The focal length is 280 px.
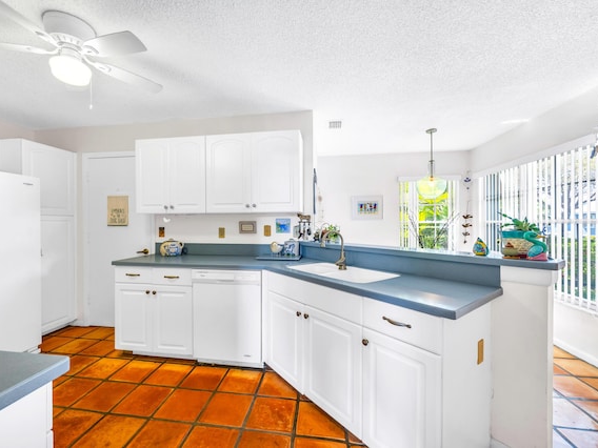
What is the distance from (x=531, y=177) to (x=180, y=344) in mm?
4388

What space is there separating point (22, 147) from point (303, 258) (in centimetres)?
301

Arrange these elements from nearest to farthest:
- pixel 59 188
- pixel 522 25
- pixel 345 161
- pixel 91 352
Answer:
1. pixel 522 25
2. pixel 91 352
3. pixel 59 188
4. pixel 345 161

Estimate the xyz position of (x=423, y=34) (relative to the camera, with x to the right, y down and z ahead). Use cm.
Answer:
(77, -118, 179)

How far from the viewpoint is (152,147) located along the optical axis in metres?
2.78

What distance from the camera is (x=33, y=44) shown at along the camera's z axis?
1764mm

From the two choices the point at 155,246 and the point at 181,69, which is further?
the point at 155,246

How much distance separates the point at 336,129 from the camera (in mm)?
3652

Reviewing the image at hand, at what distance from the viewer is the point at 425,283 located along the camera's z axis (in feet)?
5.49

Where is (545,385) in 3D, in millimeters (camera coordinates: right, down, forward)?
(1202, 791, 1443)

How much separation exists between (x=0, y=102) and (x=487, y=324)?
4.34 metres

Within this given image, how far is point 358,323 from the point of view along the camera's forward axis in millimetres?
1556

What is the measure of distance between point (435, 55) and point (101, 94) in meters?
2.77

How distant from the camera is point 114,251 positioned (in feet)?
10.4

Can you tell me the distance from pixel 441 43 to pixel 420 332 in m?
1.81

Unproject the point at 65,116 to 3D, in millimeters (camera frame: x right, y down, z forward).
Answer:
(-2533, -1168, 2915)

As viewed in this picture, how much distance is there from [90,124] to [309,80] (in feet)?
8.79

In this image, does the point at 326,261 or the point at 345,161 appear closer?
the point at 326,261

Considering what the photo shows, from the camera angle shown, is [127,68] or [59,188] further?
[59,188]

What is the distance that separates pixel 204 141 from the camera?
2.71 m

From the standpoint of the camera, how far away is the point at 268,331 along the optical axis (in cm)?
227

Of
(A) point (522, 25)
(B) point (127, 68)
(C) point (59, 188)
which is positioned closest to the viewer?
(A) point (522, 25)

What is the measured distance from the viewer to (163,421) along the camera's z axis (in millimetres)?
1725
